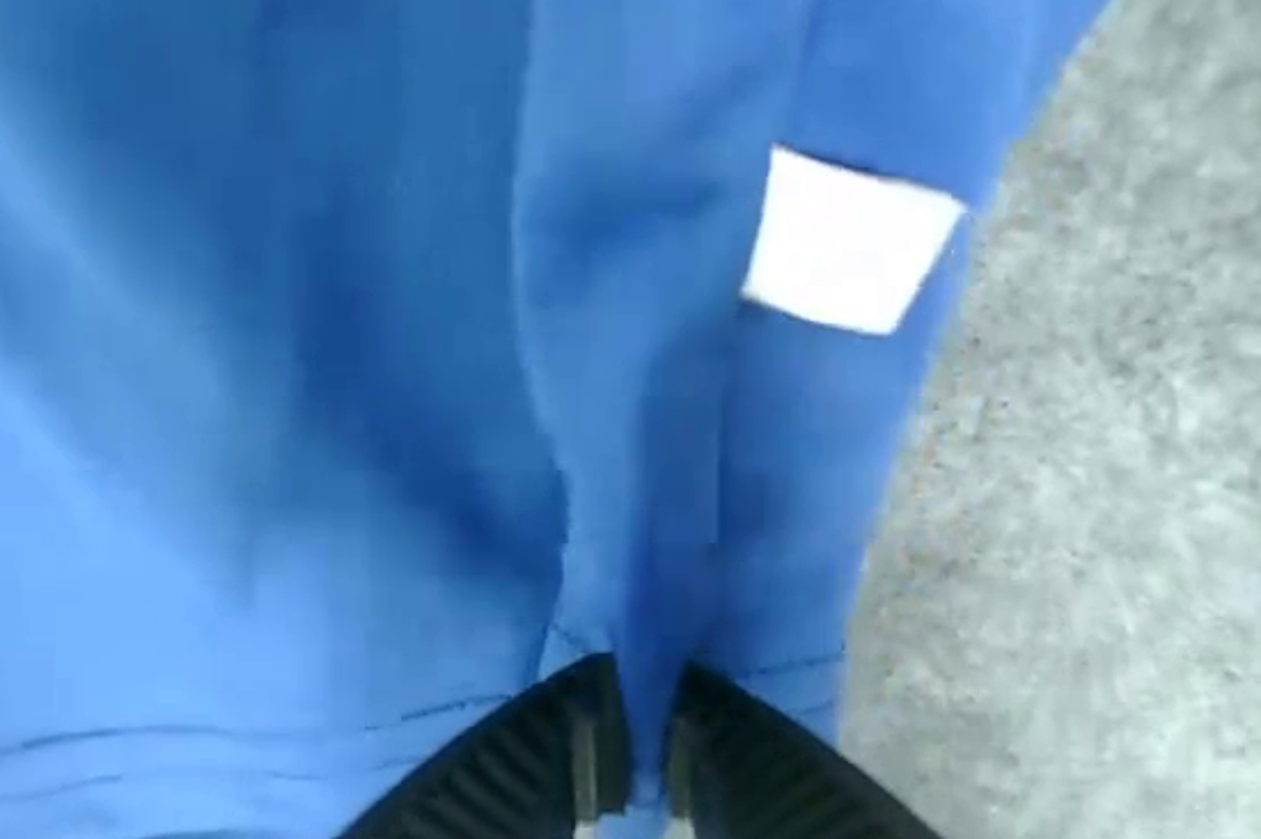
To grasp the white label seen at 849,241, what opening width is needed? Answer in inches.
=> 0.8 inches
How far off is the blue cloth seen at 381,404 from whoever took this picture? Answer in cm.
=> 12.4 centimeters
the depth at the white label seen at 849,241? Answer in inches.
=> 4.6 inches
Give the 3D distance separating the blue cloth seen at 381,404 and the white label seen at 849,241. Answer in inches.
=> 2.3 inches
